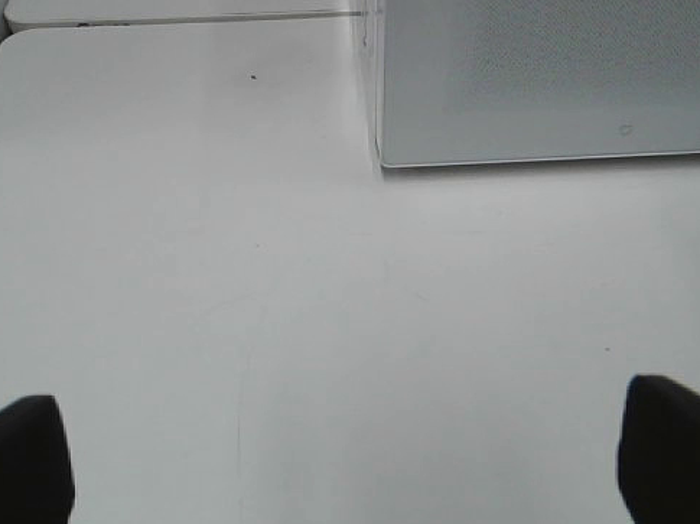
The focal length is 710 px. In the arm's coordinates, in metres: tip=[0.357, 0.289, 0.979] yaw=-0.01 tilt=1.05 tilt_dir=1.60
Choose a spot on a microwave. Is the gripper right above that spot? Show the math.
Microwave: pixel (498, 62)
Spot straight below the gripper: below the image
Gap right in the image ≈ 0.094 m
Gap up in the image ≈ 0.358 m
Image right, in the arm's axes = (cos(yaw), sin(yaw)) = (cos(-0.01), sin(-0.01)) = (1.000, -0.010)
Image up, in the arm's axes = (-sin(yaw), cos(yaw)) = (0.010, 1.000)
Move = gap right × image right + gap up × image up = 0.094 × (1.000, -0.010) + 0.358 × (0.010, 1.000) = (0.098, 0.357) m
Goal = tip + move = (0.357, 0.289) + (0.098, 0.357) = (0.455, 0.646) m
Distance to move = √(0.098² + 0.357²) = 0.370 m
Lined up (within 0.02 m)? 0.370 ≥ 0.02, so no
